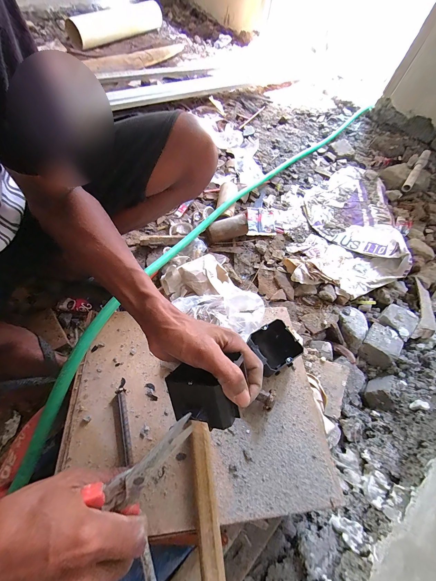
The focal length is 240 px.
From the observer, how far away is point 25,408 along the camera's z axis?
433mm

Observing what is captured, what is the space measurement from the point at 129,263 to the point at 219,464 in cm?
28.4

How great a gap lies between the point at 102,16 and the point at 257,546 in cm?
220.9

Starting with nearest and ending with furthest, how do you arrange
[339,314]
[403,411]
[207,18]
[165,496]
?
1. [165,496]
2. [403,411]
3. [339,314]
4. [207,18]

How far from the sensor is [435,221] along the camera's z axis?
2.553 ft

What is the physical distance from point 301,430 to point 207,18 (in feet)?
6.917

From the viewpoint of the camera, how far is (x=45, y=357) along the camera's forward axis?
1.457 ft

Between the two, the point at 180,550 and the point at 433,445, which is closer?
the point at 180,550

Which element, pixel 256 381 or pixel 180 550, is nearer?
pixel 256 381

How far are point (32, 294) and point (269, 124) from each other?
1101 mm

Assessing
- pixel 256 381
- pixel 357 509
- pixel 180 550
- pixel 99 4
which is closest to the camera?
pixel 256 381

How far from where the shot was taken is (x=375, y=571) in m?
0.275

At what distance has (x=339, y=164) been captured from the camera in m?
0.920

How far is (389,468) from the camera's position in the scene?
1.276 feet

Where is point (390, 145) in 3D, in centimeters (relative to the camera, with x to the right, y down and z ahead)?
(70.1, -58.6, 96.3)

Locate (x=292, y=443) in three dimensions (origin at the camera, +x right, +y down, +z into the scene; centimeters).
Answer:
(10.4, 21.4, 33.2)

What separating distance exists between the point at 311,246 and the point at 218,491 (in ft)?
2.087

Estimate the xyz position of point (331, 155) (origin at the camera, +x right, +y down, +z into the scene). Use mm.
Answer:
(451, -539, 948)

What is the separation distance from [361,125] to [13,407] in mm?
1506

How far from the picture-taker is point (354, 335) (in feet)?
1.824

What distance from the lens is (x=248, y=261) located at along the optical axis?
2.260ft

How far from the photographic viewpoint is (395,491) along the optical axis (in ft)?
1.148
